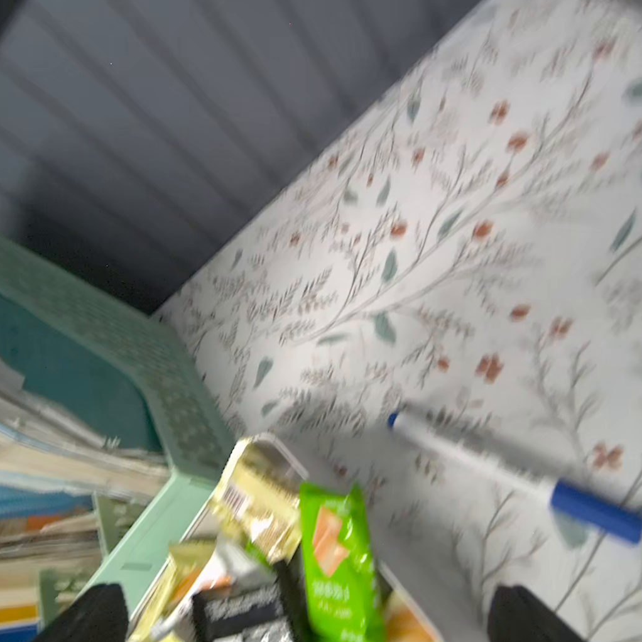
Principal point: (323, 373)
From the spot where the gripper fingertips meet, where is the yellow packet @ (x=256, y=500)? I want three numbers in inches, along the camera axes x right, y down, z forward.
[-1.4, 1.2, 6.9]

